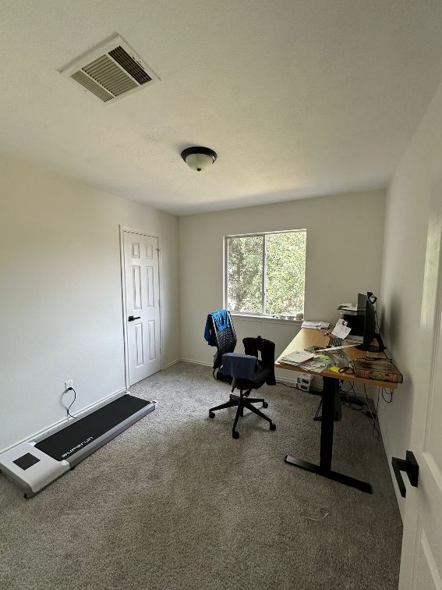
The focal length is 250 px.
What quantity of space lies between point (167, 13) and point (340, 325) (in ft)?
9.00

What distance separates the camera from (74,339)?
269cm

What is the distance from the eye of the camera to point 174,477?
1.89 metres

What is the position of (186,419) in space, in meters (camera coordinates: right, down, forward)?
(-0.37, 1.34, 2.64)

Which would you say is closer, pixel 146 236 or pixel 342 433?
pixel 342 433

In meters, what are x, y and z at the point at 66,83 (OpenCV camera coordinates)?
(-0.80, -1.10, 1.28)

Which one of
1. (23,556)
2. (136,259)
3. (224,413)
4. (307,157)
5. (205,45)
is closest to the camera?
(205,45)

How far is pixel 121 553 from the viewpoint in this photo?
4.50 ft

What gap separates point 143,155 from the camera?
2.07 metres

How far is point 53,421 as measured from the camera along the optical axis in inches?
97.5

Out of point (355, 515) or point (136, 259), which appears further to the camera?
point (136, 259)

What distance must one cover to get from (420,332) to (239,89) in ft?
4.74

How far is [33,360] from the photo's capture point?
232 centimetres

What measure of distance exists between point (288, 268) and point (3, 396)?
11.3 feet

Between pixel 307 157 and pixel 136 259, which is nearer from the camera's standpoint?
pixel 307 157

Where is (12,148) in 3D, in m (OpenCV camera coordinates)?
(-1.66, -1.16, 1.96)

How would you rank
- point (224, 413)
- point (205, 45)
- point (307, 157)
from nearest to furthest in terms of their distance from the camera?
point (205, 45) → point (307, 157) → point (224, 413)

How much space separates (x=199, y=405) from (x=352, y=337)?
188 centimetres

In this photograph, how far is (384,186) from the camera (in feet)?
9.26

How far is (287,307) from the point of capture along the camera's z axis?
3.63 m

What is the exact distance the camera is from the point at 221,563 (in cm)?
132

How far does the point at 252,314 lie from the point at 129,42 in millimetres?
3223

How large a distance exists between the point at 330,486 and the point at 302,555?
1.84ft
